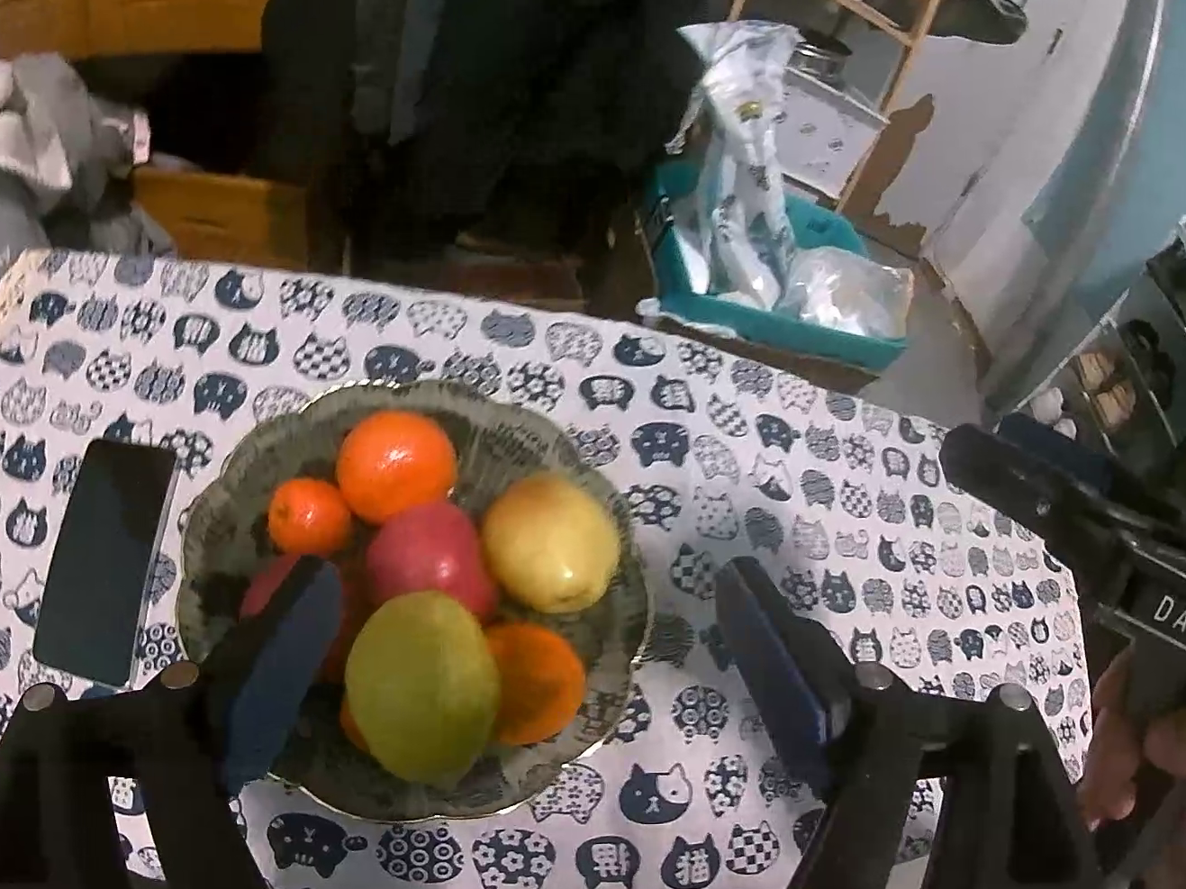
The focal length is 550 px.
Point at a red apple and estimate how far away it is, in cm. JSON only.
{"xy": [430, 556], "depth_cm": 24.7}
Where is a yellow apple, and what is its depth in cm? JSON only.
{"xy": [550, 541], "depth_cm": 25.7}
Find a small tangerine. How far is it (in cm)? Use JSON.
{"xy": [309, 514], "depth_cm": 27.6}
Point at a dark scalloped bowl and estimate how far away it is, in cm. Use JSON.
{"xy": [219, 514], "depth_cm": 29.4}
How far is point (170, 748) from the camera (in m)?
0.056
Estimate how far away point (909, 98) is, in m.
1.185
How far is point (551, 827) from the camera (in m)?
0.227
